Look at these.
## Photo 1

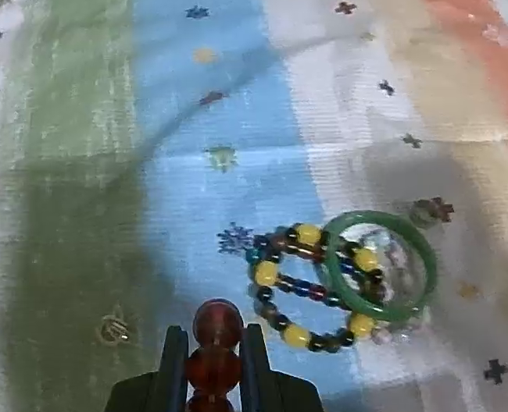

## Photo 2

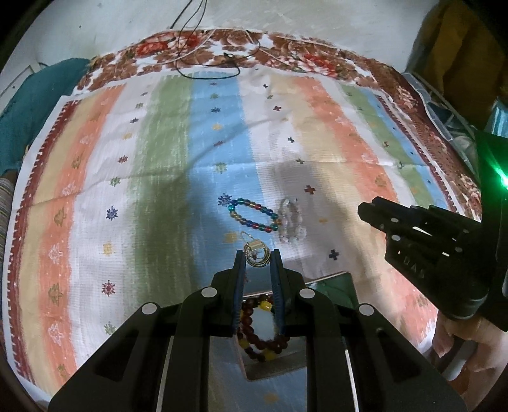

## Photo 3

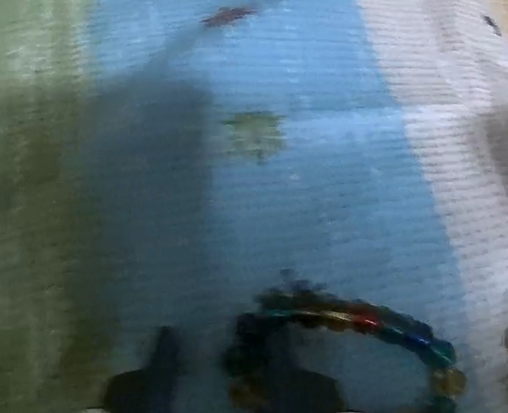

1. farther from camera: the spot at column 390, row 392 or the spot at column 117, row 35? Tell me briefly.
Probably the spot at column 117, row 35.
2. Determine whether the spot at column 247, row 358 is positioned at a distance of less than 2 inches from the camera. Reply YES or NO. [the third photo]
NO
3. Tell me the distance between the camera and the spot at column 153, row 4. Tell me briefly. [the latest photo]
Somewhere near 6.5 inches.
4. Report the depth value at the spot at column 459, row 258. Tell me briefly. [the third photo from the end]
Somewhere near 11.8 inches.
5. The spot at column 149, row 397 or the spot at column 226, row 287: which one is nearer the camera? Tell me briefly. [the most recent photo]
The spot at column 149, row 397 is nearer.
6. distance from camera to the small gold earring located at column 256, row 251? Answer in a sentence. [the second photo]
The camera is 5.0 inches from the small gold earring located at column 256, row 251.
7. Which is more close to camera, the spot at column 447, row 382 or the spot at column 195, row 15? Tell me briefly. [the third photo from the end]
The spot at column 447, row 382 is in front.
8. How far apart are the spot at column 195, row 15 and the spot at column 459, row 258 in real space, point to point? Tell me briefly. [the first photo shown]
Around 11.8 inches.
